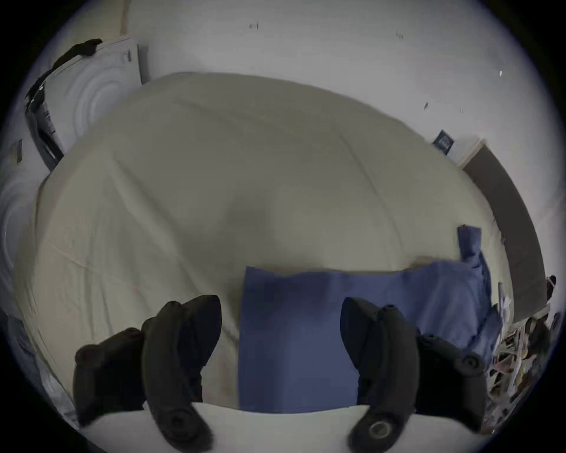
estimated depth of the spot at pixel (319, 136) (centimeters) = 28.5
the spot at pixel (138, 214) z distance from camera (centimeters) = 14.5
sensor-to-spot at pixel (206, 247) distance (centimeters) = 14.7
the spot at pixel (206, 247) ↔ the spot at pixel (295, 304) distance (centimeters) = 9.8
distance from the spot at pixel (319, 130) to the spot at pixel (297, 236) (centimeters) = 25.2
